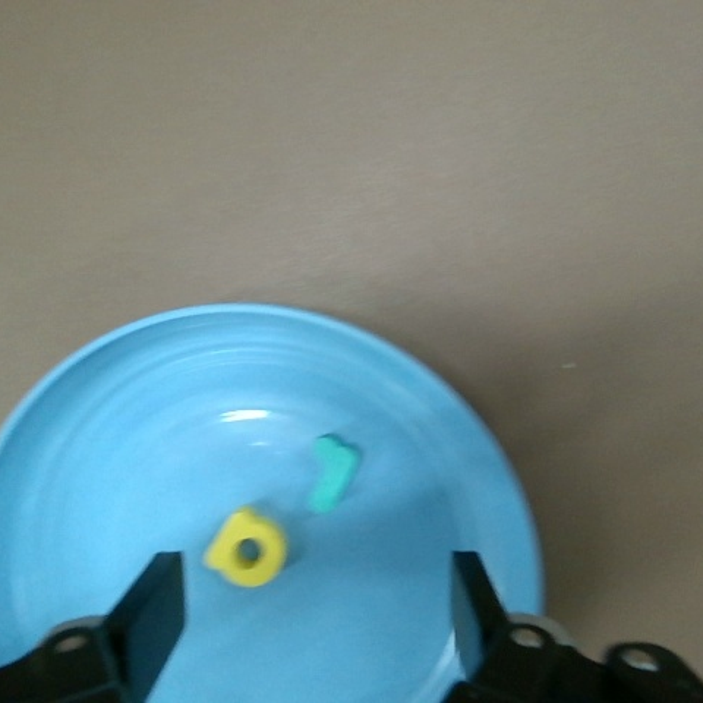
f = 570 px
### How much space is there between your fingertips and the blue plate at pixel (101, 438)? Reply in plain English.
3.8 inches from the fingertips.

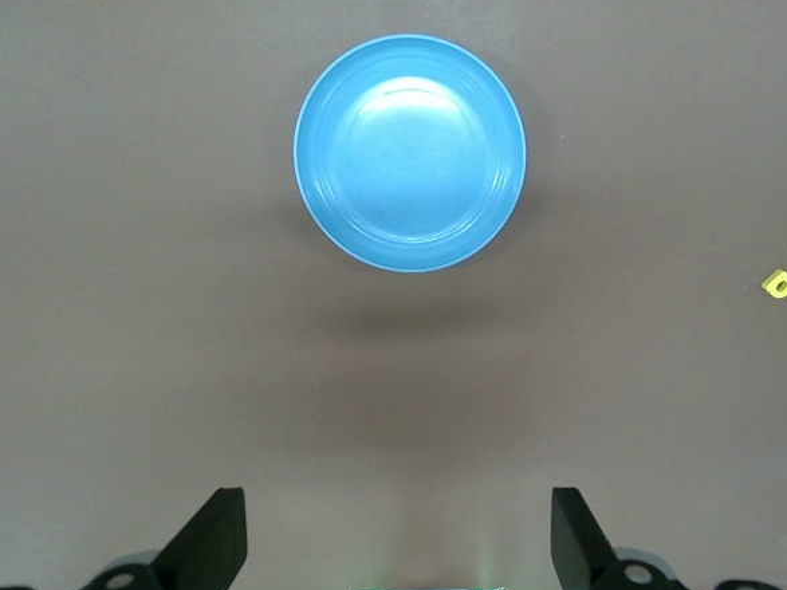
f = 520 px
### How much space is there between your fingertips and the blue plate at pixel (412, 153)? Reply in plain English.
13.9 inches from the fingertips.

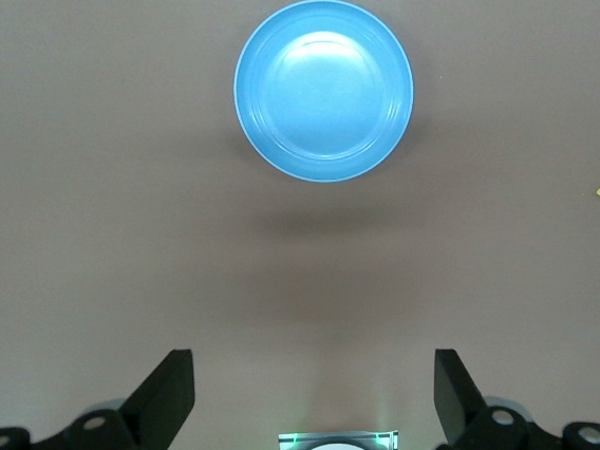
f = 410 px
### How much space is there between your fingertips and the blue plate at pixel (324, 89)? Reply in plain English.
14.1 inches from the fingertips.

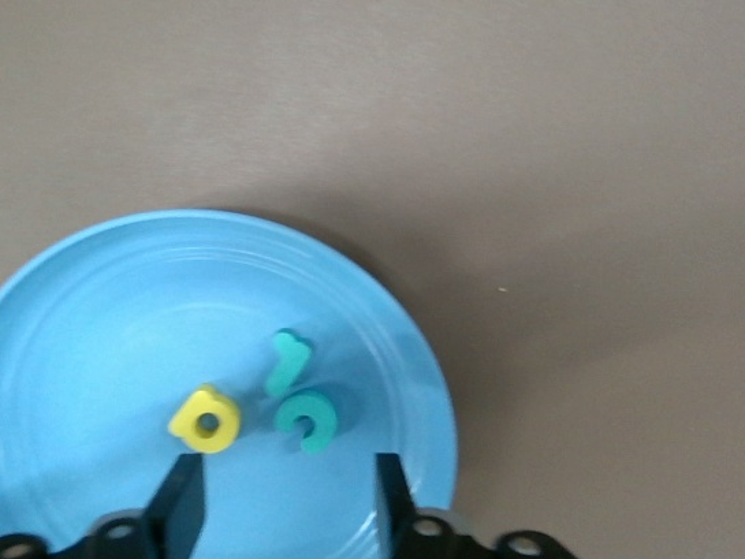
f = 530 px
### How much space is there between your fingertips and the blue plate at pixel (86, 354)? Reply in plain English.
4.1 inches from the fingertips.

